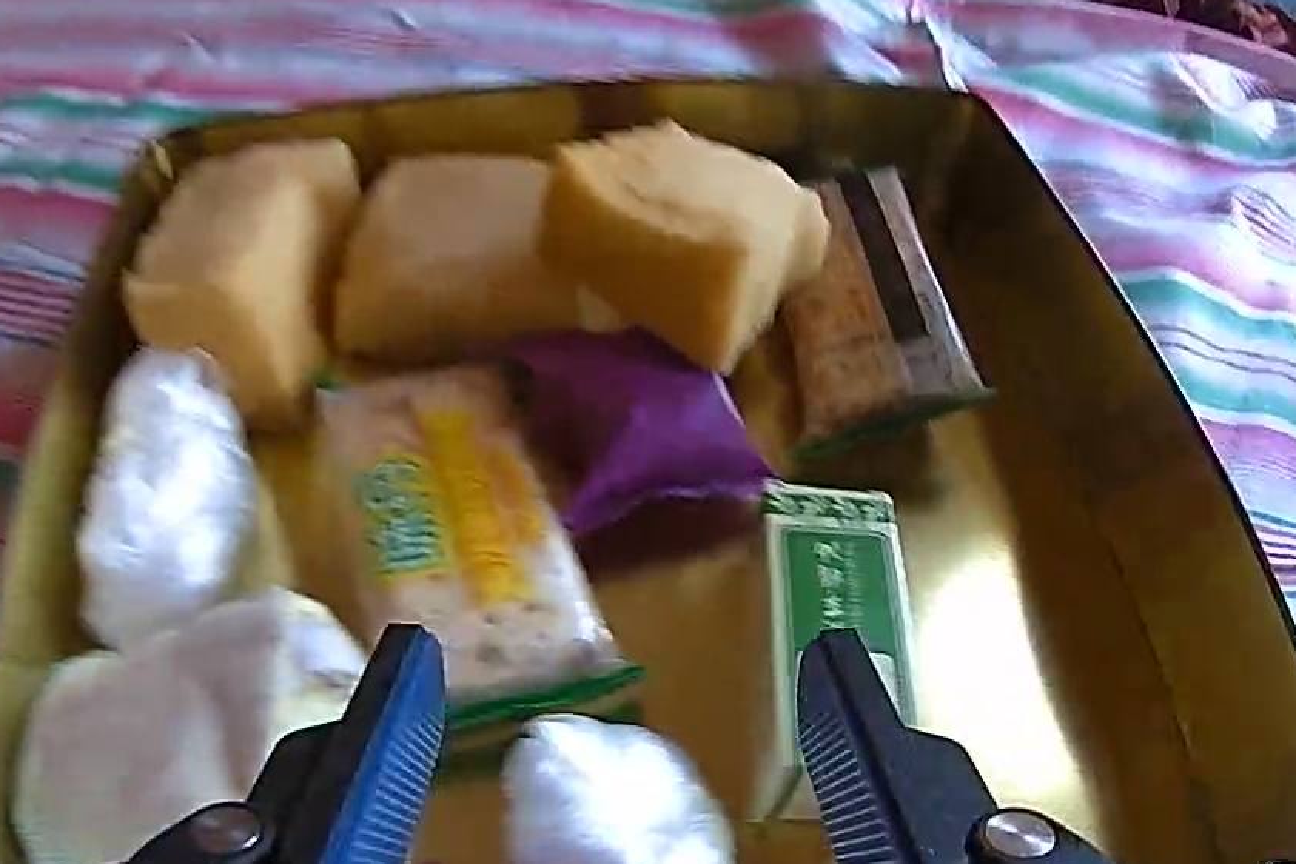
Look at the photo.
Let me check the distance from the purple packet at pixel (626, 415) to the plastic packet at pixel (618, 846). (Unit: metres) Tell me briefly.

The distance is about 0.107 m.

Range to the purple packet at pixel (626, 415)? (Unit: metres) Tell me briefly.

Somewhere near 0.230 m.

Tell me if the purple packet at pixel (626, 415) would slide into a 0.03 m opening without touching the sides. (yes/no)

No

